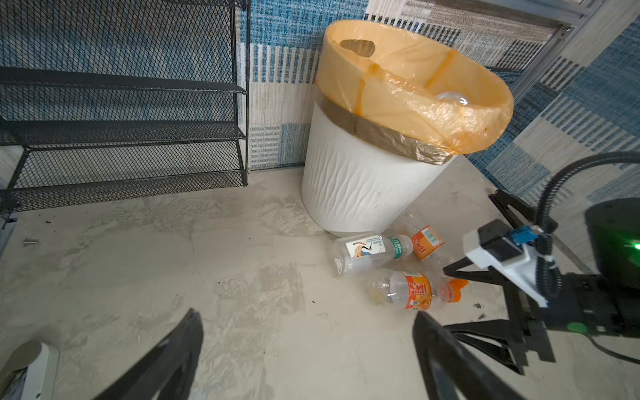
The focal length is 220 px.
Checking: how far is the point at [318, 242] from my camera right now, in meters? around 0.445 meters
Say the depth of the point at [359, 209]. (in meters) around 0.379 meters
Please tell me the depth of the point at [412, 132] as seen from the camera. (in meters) around 0.246 meters
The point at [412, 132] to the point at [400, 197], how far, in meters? around 0.131 meters
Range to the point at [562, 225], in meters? around 0.605 meters
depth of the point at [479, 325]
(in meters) around 0.264 meters
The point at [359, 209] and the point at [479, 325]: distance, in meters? around 0.203 meters
